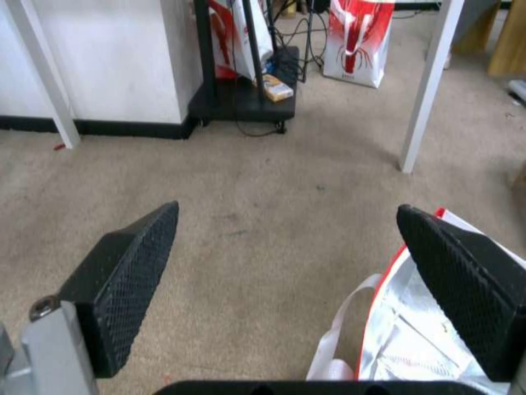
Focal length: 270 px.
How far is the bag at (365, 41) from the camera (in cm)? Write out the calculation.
True size ≈ 28.0 cm
Opposite edges: (327, 36), (387, 45)
Size in pixels = √((387 - 327)² + (45 - 36)²) = 61 px
Depth = focal length · true size / size in pixels = 270 · 28.0 / 61 = 123.9 cm
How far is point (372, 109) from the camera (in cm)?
115.5
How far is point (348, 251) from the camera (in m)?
0.655
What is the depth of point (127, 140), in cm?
101.5
